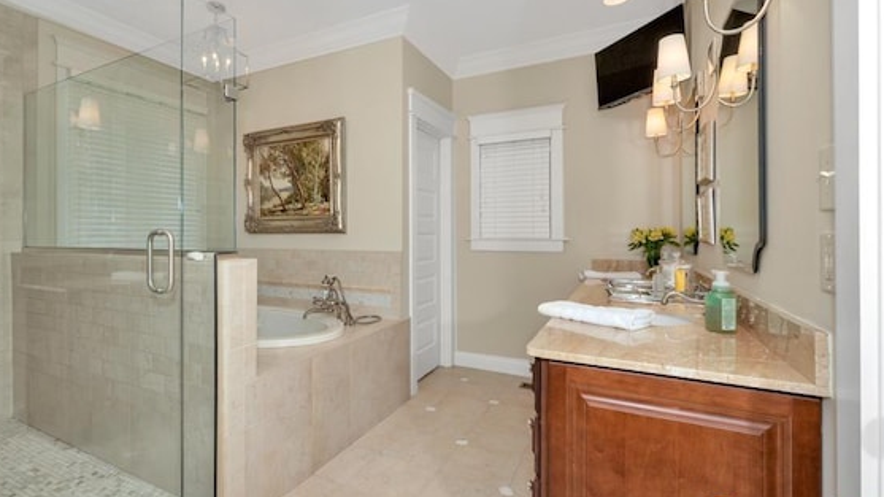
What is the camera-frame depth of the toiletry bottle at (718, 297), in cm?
131.3
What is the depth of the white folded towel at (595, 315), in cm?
137.6
